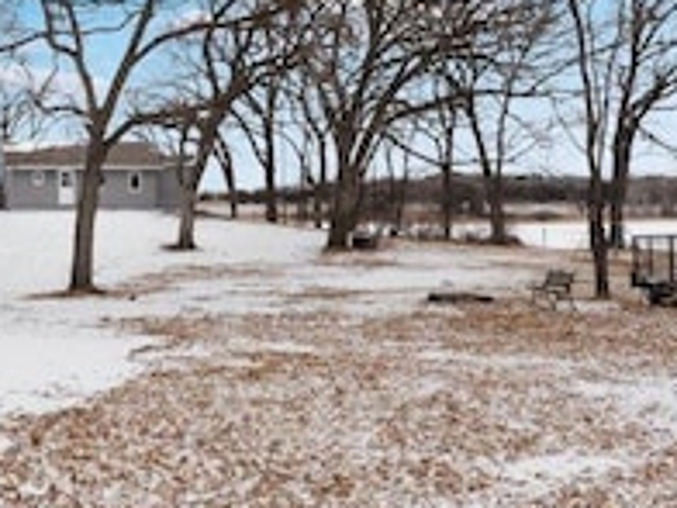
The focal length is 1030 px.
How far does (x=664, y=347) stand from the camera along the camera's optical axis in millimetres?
12395

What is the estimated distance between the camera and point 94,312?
46.8ft

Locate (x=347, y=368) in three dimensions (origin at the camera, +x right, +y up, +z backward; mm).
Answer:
(14, -1068, -10168)

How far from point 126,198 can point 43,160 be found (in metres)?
5.03

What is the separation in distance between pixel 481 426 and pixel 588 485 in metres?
1.38

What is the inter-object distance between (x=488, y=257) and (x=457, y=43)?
6056mm

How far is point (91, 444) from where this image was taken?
22.4 feet

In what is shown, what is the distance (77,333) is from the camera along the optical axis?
12.0m

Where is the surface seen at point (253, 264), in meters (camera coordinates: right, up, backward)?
(-2.11, -0.21, -24.49)

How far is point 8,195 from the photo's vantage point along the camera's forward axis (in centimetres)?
5410

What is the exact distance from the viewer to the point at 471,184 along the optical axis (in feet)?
209

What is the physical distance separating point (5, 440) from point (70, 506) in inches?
53.0

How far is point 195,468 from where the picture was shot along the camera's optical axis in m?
6.48

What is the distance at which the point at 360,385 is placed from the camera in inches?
365

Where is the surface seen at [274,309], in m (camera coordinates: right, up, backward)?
(-1.03, -0.80, -15.47)

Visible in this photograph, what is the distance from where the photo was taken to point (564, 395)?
367 inches
